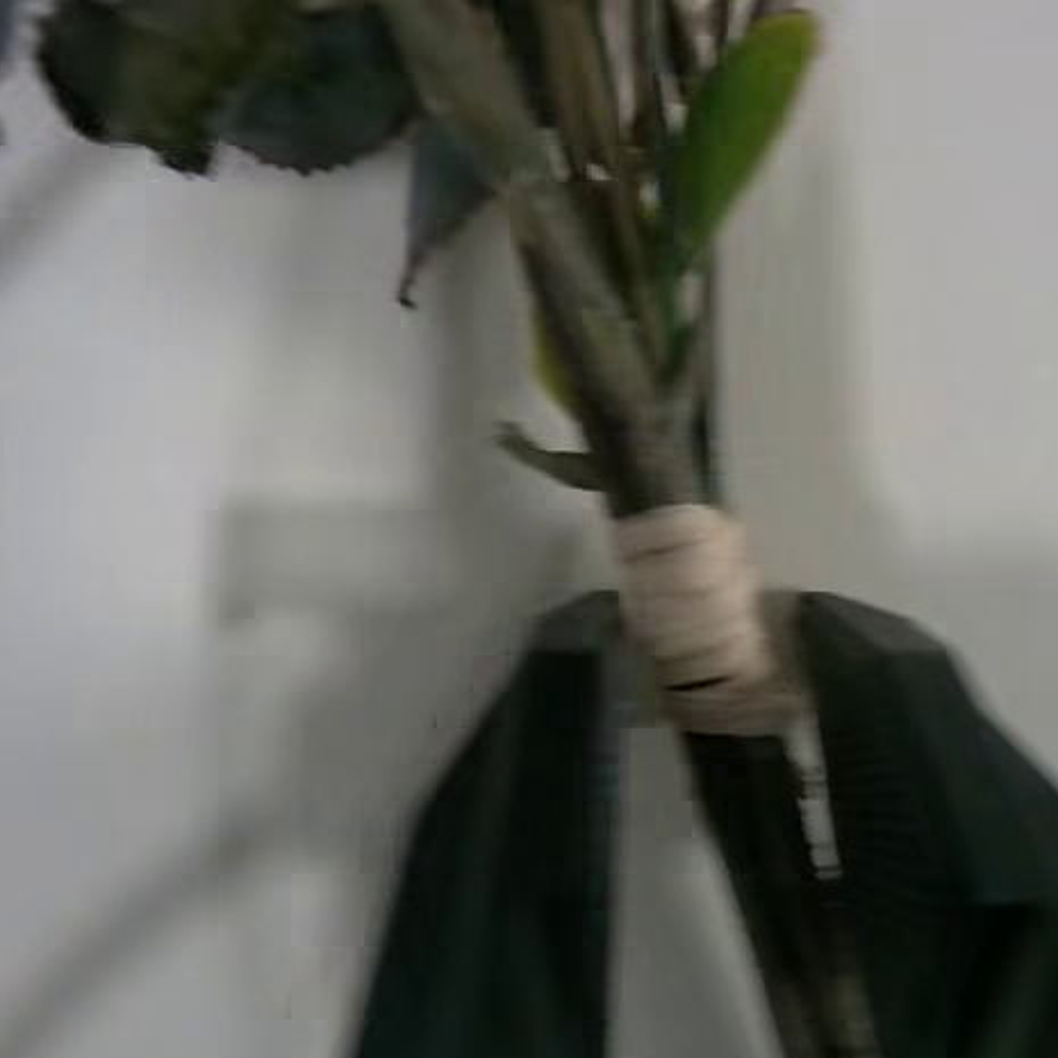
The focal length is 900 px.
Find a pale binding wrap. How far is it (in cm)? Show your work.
Location: (688, 610)
Opposite edges: (660, 508), (737, 731)
Apparent size = √((737 − 660)² + (731 − 508)²) = 236 px
Real size ≈ 2.4 cm
Depth = focal length × real size ÷ apparent size = 900 × 2.4 ÷ 236 = 9.2 cm
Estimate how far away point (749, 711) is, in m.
0.09
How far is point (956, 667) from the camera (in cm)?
7.8
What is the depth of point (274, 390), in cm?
12.3
